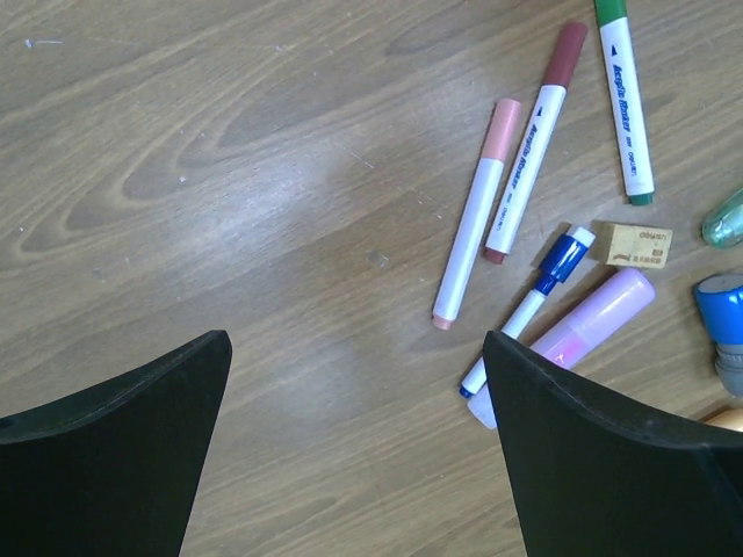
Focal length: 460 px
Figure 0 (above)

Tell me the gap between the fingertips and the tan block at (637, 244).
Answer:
176 mm
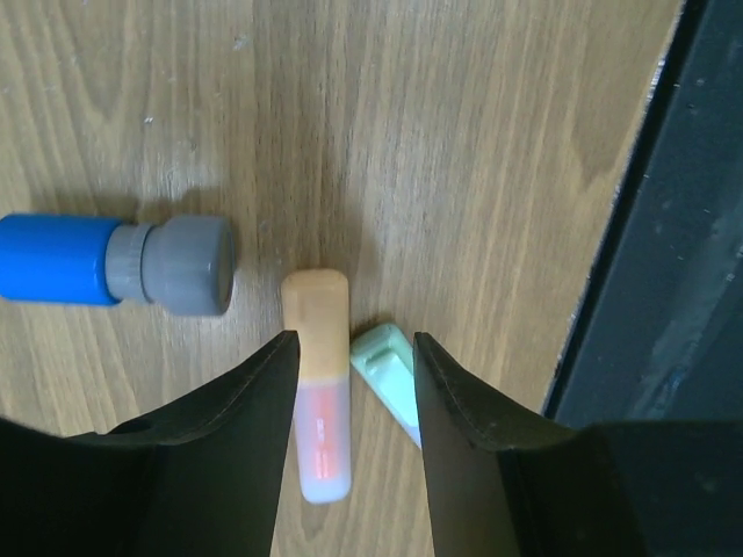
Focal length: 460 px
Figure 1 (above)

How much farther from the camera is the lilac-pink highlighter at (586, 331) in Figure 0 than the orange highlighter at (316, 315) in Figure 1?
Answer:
79 mm
